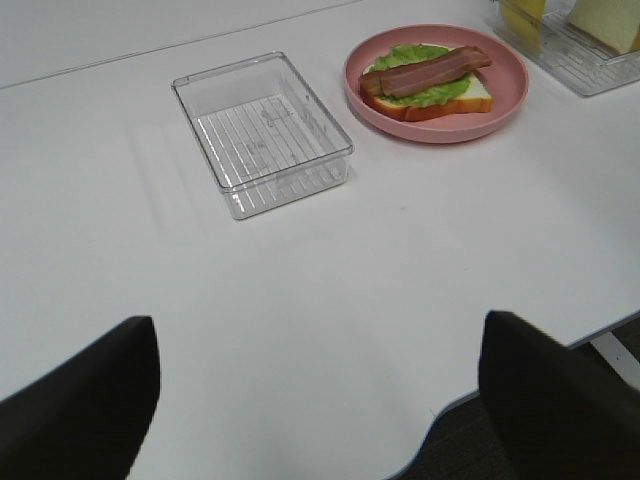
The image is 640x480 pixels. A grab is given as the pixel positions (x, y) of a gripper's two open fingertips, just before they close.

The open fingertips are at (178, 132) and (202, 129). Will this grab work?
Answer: Yes

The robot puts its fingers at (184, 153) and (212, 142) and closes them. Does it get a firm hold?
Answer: Yes

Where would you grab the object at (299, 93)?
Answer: [[193, 160], [213, 153]]

